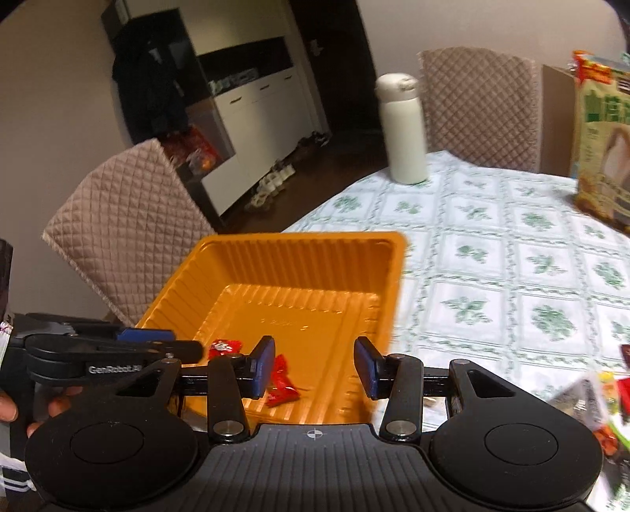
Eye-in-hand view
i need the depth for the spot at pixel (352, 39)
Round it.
211 centimeters or so.
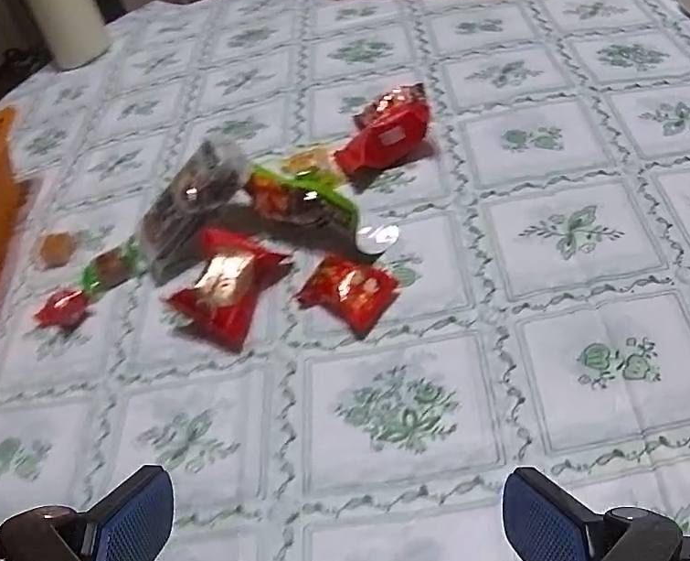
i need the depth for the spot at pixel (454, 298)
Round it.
33 centimeters or so.
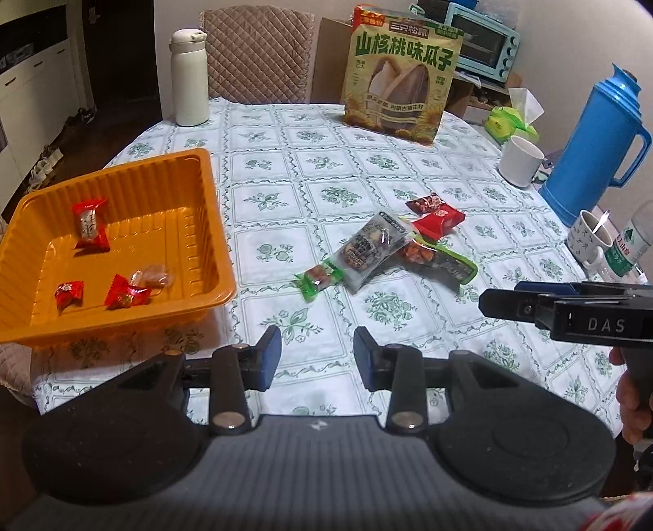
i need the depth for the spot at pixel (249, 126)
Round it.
50 centimeters or so.
